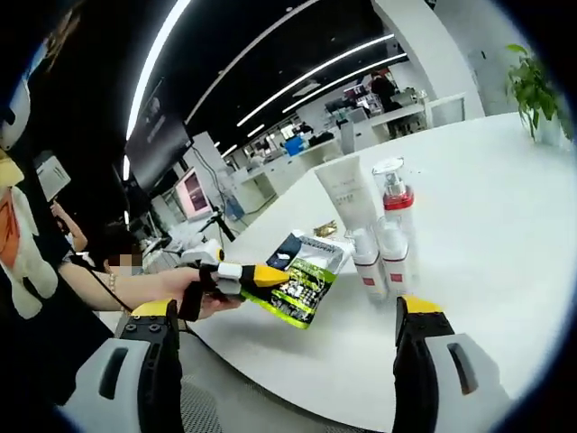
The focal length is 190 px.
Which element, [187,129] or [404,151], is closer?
[187,129]

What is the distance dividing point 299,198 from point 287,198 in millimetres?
127

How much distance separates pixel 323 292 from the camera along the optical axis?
0.795ft

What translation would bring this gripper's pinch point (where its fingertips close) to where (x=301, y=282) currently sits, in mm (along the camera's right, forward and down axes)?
(11, 130, 36)

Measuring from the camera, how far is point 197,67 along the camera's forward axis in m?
2.05

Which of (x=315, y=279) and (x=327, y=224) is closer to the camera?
(x=315, y=279)

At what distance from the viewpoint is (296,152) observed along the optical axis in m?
2.94

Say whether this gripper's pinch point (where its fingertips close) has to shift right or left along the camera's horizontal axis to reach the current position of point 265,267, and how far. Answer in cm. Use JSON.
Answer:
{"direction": "left", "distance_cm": 4.0}

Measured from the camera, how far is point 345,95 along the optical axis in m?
4.28

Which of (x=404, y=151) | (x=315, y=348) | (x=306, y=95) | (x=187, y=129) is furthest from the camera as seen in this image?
(x=306, y=95)

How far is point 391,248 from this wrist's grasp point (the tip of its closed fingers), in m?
0.11

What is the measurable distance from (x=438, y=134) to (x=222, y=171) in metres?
4.14

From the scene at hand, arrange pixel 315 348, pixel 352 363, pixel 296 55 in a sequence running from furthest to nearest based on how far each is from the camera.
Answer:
pixel 296 55 → pixel 315 348 → pixel 352 363

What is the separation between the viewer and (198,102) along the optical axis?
3.06m

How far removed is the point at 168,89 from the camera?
1.728 feet

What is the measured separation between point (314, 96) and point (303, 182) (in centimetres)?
553.9

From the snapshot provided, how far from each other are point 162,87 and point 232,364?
3.068 feet

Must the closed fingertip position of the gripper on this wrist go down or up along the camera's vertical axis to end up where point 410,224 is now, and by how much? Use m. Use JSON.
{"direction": "up", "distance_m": 0.048}

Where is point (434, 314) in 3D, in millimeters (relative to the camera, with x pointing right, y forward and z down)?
(76, 66, 49)

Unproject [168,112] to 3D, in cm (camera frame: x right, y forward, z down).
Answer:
(-47.6, 58.0, -42.7)

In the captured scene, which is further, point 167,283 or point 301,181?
point 301,181

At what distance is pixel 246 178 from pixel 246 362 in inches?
147.55

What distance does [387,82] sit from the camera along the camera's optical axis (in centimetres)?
288.8

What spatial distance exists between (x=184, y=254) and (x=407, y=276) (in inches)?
13.03

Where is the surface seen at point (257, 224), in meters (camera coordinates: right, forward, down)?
(-0.123, 0.829, 0.029)

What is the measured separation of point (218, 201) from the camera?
4.30 meters

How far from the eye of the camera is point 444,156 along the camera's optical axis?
1.459ft
